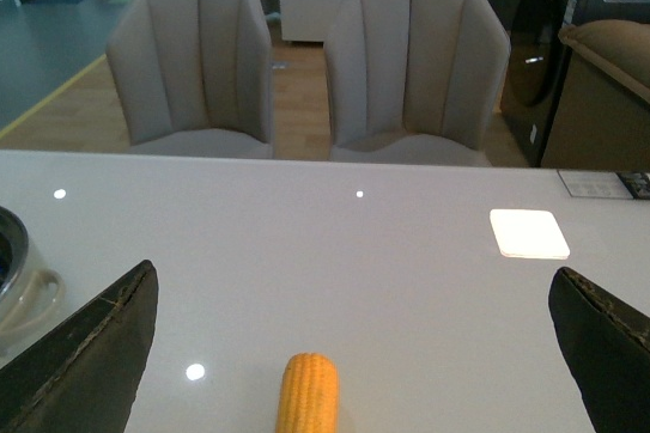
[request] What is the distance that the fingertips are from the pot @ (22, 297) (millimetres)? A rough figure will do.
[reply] ~395 millimeters
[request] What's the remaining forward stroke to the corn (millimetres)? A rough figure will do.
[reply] ~147 millimeters
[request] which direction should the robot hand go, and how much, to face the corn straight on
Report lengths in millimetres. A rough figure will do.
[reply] 14 millimeters left, then 279 millimeters down
